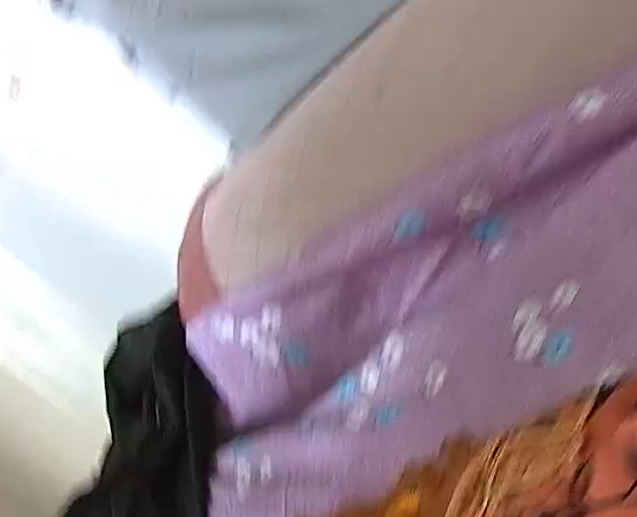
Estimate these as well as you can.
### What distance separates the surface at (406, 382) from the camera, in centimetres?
~43.1 centimetres.

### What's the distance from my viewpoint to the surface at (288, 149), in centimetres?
~58.3 centimetres.

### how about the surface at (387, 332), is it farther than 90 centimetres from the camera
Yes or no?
No.

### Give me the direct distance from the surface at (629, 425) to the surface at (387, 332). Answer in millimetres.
~299 millimetres.

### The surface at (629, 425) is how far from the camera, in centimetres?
~21.8 centimetres.

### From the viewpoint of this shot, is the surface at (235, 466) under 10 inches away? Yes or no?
No.

